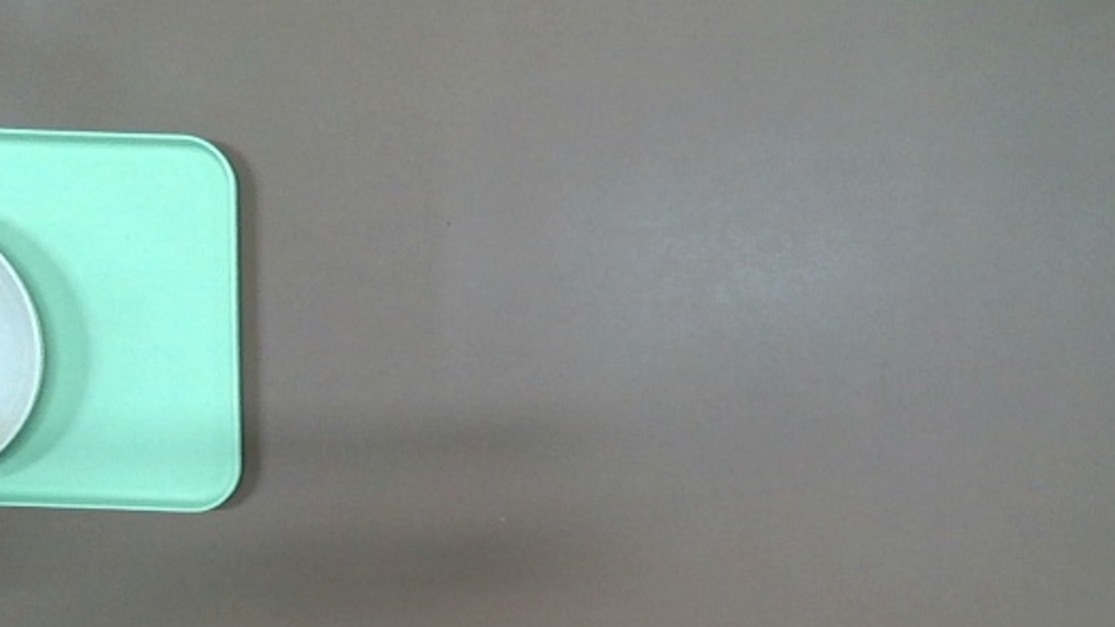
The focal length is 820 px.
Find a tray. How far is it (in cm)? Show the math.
Position in the image: (113, 223)
Endpoints: (77, 134), (77, 507)
Span in the image = 507 − 134 = 373 px
Actual span ≈ 26.6 cm
Depth = focal length × actual span / span in the image = 820 × 26.6 / 373 = 58.5 cm
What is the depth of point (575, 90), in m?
0.568
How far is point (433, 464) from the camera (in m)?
0.599
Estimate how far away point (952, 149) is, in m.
0.572
